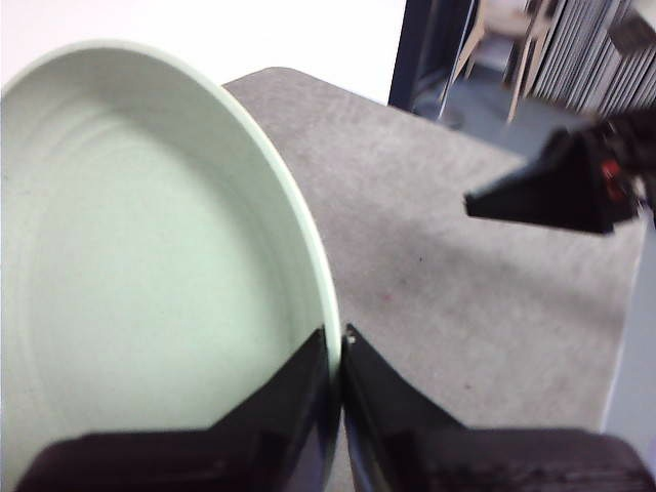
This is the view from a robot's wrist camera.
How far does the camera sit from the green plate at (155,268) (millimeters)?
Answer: approximately 172 millimeters
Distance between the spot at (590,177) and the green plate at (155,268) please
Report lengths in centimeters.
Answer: approximately 26.5 centimeters
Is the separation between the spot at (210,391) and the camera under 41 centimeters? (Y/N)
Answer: Y
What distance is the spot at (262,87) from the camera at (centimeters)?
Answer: approximately 95.6 centimeters
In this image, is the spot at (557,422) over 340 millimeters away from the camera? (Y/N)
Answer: Y
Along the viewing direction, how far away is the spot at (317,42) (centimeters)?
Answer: approximately 116.6 centimeters
